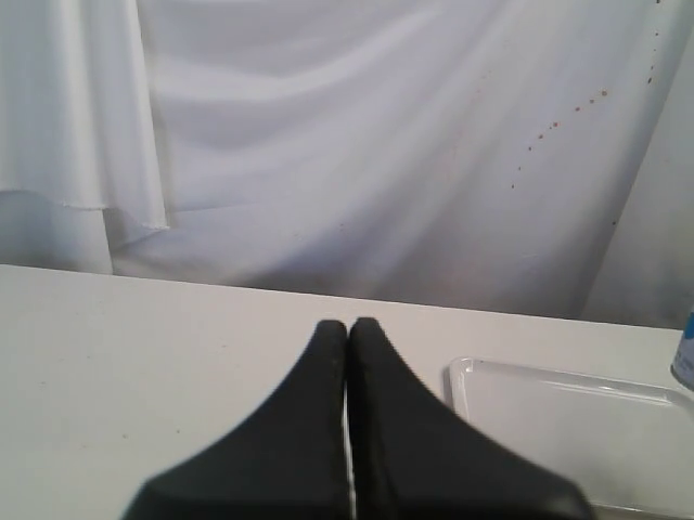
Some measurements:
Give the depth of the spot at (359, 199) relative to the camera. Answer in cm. Close to 93.3 cm.
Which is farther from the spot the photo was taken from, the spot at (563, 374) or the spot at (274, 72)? the spot at (274, 72)
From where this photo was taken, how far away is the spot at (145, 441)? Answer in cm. The spot at (145, 441) sits about 46.5 cm away.
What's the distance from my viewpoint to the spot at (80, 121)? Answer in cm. Depth: 79.8 cm.
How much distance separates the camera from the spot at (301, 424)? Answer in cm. I'd estimate 7.4 cm.
